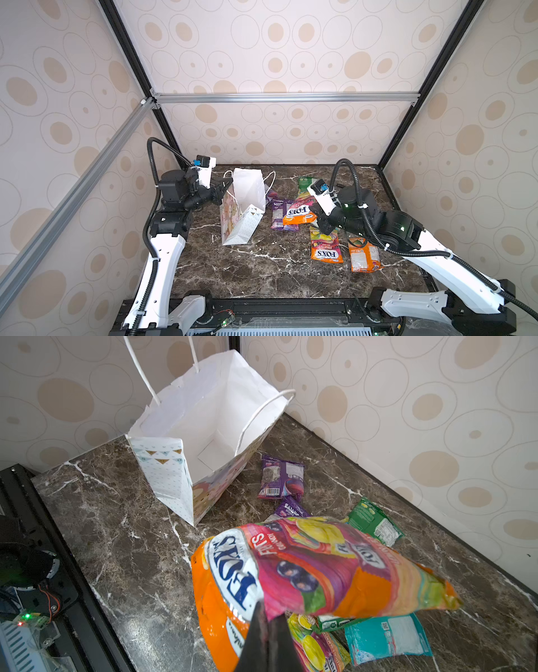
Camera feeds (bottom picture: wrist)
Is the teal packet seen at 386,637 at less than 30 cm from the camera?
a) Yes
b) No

b)

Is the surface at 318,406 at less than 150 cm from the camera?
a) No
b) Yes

b)

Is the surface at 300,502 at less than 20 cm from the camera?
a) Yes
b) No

b)

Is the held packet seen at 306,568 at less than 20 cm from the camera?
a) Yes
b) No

a)

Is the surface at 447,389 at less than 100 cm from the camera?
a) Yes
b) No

a)

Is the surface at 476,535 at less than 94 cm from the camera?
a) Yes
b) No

a)

